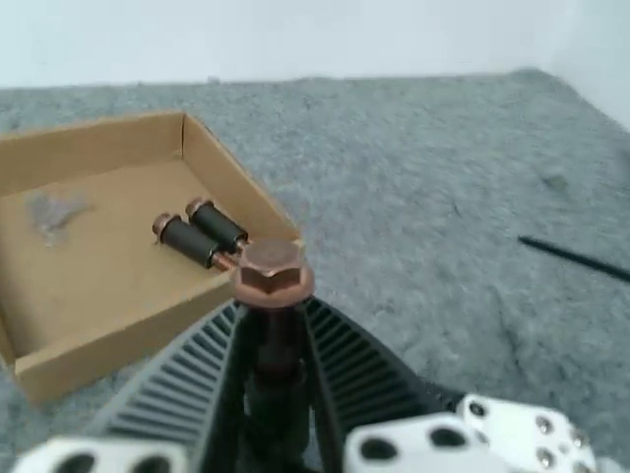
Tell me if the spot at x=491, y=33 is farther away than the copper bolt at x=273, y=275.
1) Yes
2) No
1

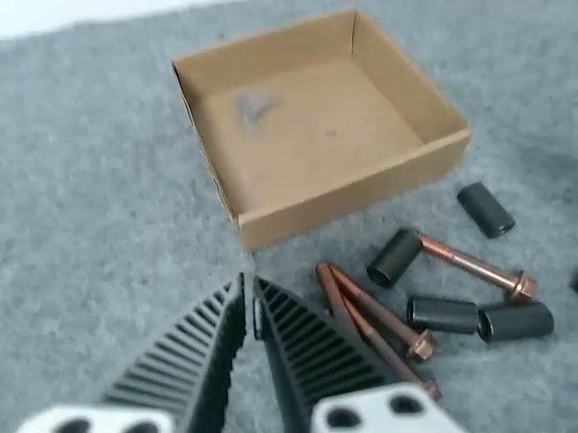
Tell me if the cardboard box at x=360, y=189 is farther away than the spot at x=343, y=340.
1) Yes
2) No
1

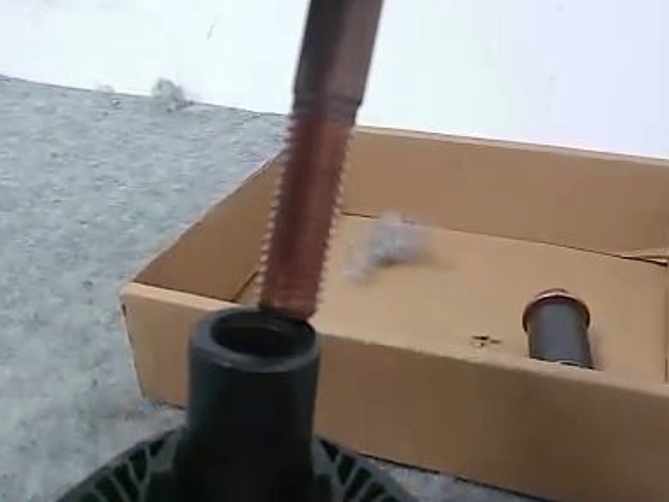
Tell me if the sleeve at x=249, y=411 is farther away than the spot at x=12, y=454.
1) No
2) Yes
1

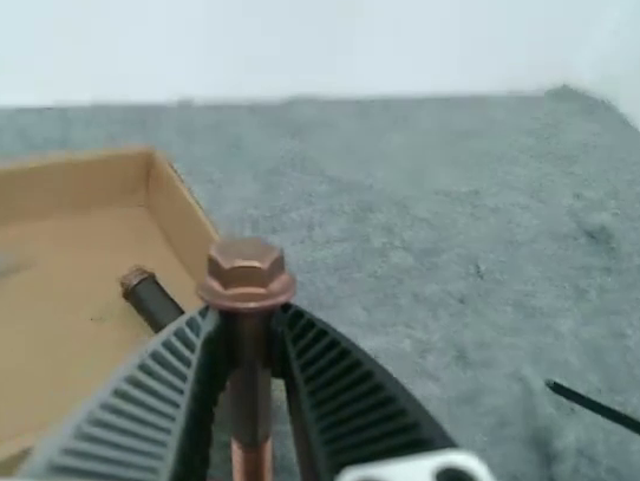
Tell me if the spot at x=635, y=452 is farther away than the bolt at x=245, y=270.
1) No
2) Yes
2

